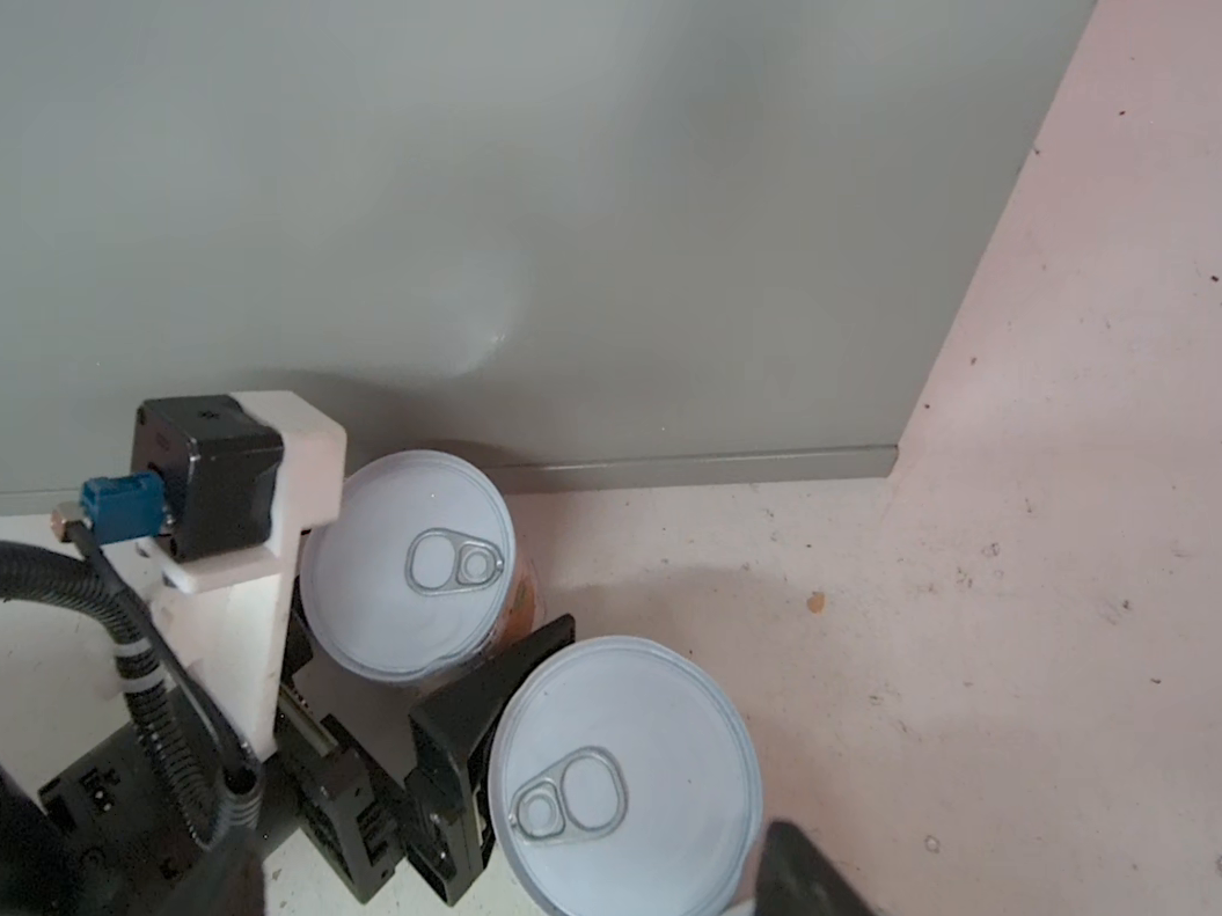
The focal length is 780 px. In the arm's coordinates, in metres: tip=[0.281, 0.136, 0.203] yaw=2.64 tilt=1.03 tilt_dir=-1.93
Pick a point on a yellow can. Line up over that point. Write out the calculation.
Yellow can: at (620, 789)
Where the gripper would land: (606, 898)
Offset right in the image ~ 0.006 m
Offset up in the image ~ 0.024 m
Image right, in the arm's axes = (cos(yaw), sin(yaw)) = (cos(2.64), sin(2.64)) = (-0.877, 0.481)
Image up, in the arm's axes = (-sin(yaw), cos(yaw)) = (-0.481, -0.877)
Move = offset right * image right + offset up * image up = 0.006 * (-0.877, 0.481) + 0.024 * (-0.481, -0.877) = (-0.017, -0.018) m
New position = tip + move = (0.281, 0.136) + (-0.017, -0.018) = (0.264, 0.118) m
Distance to move = sqrt((-0.017)**2 + (-0.018)**2) = 0.025 m
Lined up already (within 0.02 m)? 0.025 >= 0.02, so no
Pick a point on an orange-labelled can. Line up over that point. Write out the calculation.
Orange-labelled can: at (405, 561)
Where the gripper would land: (606, 898)
Offset right in the image ~ -0.059 m
Offset up in the image ~ 0.093 m
Image right, in the arm's axes = (cos(yaw), sin(yaw)) = (cos(2.64), sin(2.64)) = (-0.877, 0.481)
Image up, in the arm's axes = (-sin(yaw), cos(yaw)) = (-0.481, -0.877)
Move = offset right * image right + offset up * image up = -0.059 * (-0.877, 0.481) + 0.093 * (-0.481, -0.877) = (0.007, -0.110) m
New position = tip + move = (0.281, 0.136) + (0.007, -0.110) = (0.288, 0.026) m
Distance to move = sqrt(0.007**2 + (-0.110)**2) = 0.110 m
Lined up already (within 0.02 m)? 0.110 >= 0.02, so no
